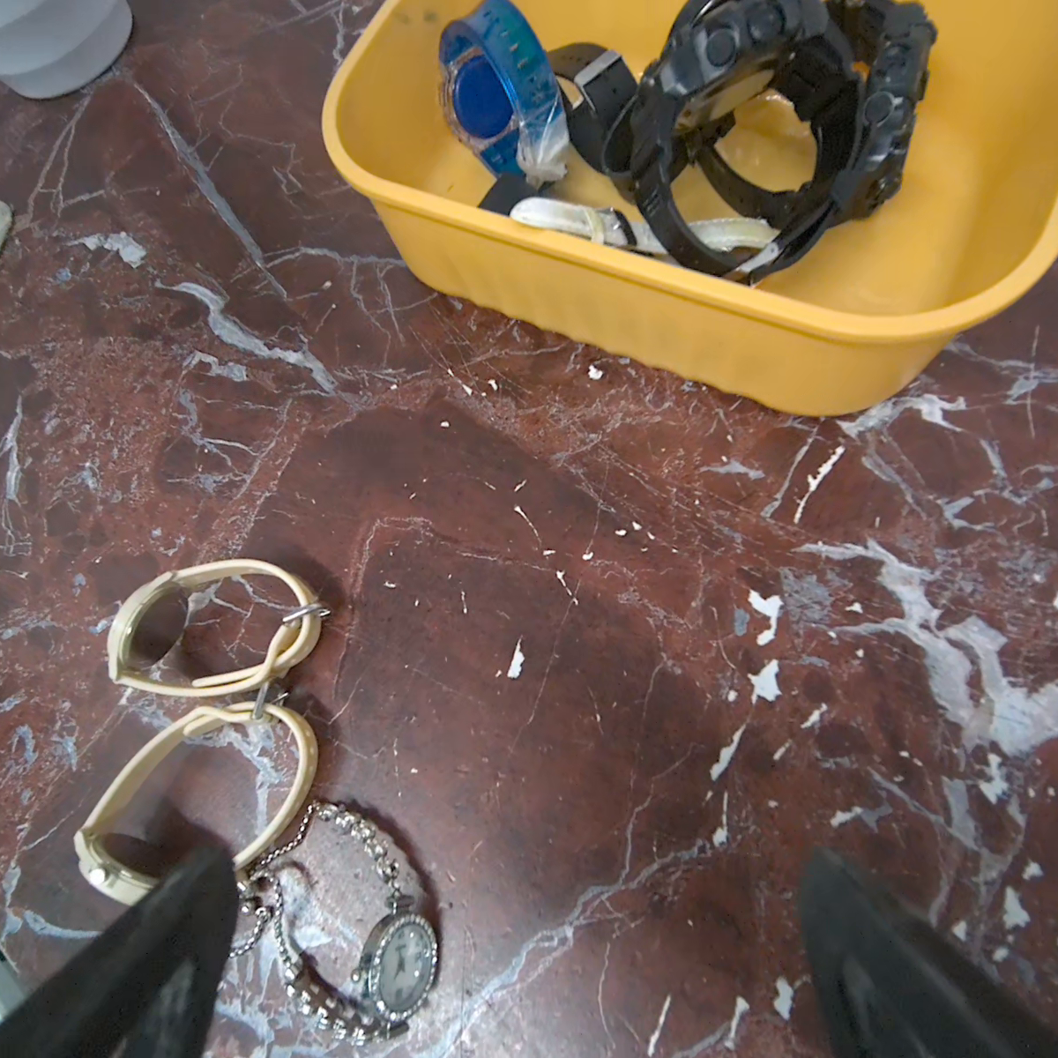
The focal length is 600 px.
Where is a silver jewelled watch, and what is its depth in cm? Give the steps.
Pixel: (393, 979)
Edge pixels: (263, 856), (427, 993)
Apparent size = sqrt((427 - 263)^2 + (993 - 856)^2) = 214 px
Real size ≈ 7.0 cm
Distance from the camera = focal length * real size / apparent size = 600 * 7.0 / 214 = 19.6 cm
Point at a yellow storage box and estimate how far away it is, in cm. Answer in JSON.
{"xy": [823, 339], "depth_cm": 17.0}
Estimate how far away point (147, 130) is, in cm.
35.0
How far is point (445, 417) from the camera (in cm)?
25.1
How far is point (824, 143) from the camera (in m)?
0.219
